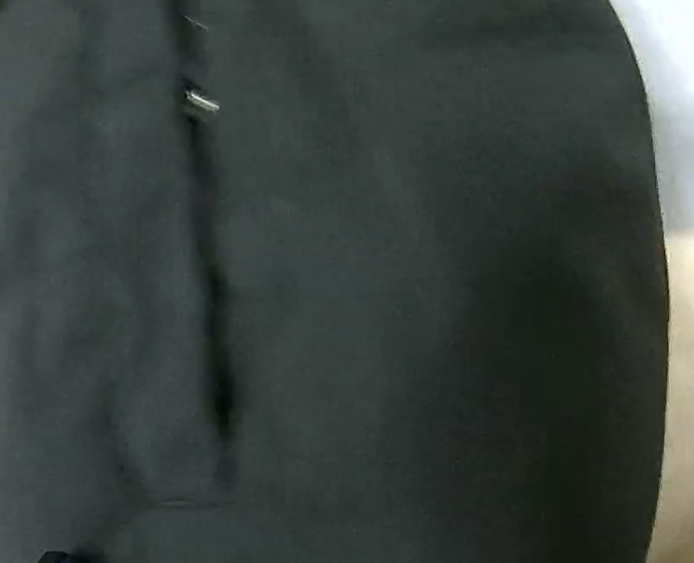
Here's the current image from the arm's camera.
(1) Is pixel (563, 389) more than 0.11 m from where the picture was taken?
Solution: no
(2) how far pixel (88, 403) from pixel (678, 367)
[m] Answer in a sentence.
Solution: Going straight from pixel (88, 403) to pixel (678, 367) covers 0.14 m.
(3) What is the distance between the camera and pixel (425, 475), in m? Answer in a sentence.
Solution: From the lens, pixel (425, 475) is about 0.08 m away.
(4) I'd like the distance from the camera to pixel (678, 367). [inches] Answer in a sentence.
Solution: Relative to the camera, pixel (678, 367) sits at a depth of 3 in.
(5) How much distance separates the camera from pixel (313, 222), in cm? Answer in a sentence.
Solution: From where the picture was taken, pixel (313, 222) is about 10 cm away.
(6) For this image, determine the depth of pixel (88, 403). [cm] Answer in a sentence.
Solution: The camera sees pixel (88, 403) at a depth of 12 cm.
